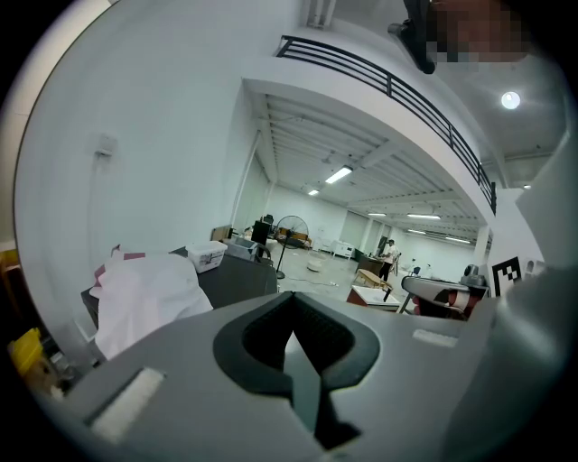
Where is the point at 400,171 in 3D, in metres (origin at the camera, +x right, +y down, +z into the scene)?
(2.159, -1.086, 2.143)

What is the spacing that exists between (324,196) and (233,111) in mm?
4636

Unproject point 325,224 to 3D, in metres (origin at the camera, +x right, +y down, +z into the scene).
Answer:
(1.355, -0.103, 5.214)

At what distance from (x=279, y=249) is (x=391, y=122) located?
4.720 metres

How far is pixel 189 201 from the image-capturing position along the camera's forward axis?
3.273 feet

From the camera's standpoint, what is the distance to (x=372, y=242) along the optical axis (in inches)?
193.40

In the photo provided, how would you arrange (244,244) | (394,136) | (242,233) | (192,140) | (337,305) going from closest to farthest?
(337,305), (192,140), (394,136), (244,244), (242,233)

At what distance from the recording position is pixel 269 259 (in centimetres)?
277.9

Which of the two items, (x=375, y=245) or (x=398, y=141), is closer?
(x=398, y=141)

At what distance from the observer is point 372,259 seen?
4271 millimetres

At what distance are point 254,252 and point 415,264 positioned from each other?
6.350m

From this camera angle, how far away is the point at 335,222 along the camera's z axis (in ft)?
17.029

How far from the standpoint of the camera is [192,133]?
0.746 metres

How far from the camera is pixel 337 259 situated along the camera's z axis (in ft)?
18.013

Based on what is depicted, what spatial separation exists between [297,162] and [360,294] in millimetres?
3432

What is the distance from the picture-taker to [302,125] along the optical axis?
1923 mm

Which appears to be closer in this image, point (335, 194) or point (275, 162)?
point (275, 162)

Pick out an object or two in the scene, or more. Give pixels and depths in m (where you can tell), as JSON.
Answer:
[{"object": "white cloth", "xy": [145, 298]}, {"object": "dark desk", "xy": [235, 281], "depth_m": 0.476}]
